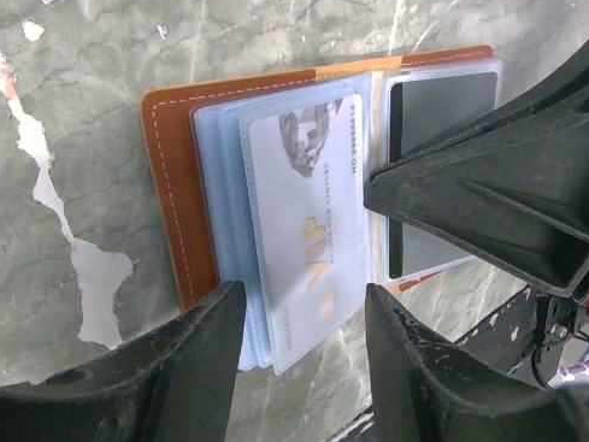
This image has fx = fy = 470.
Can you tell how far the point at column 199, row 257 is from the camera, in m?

0.153 meters

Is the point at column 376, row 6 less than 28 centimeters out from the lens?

yes

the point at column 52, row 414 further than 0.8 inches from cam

yes

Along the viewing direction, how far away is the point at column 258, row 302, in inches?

6.3 inches

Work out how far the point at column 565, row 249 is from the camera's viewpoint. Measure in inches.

6.4 inches

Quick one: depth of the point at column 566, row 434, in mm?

34 millimeters

